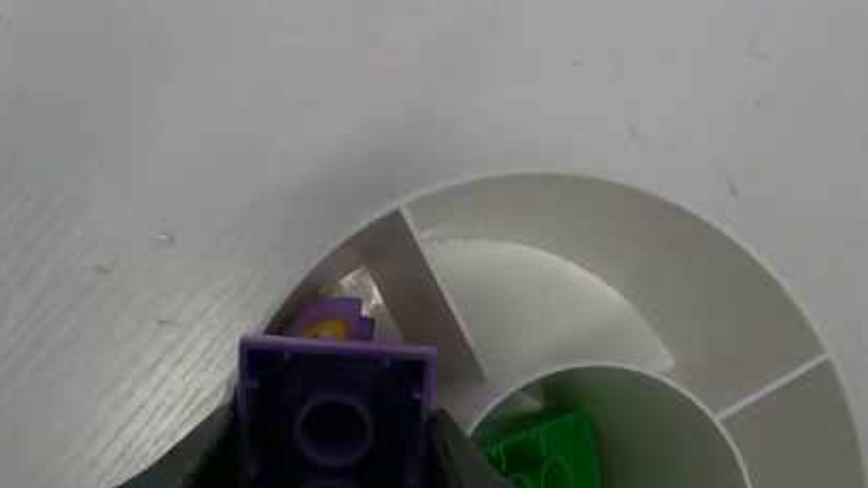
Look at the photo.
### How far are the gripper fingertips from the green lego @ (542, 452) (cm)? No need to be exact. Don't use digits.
eight centimetres

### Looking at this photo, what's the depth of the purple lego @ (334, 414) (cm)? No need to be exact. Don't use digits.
fourteen centimetres

